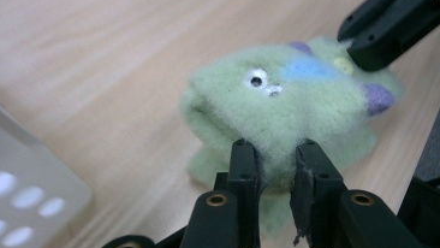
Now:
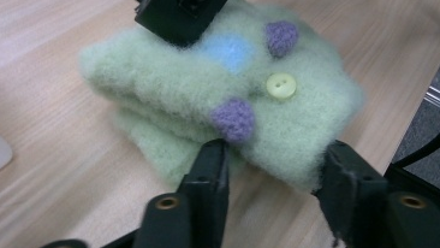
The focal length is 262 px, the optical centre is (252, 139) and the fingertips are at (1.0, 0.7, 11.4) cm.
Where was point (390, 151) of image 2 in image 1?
[413, 162]
